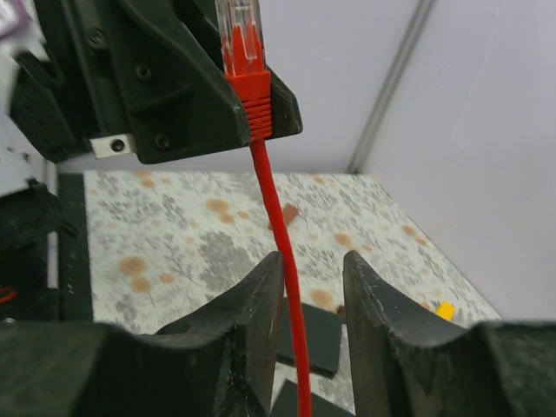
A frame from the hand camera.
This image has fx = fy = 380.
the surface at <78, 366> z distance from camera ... 1.3 in
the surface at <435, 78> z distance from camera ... 32.5 in
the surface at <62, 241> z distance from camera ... 23.7 in
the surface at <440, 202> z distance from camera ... 32.7 in
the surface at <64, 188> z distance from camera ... 27.5 in
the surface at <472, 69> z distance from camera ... 29.2 in
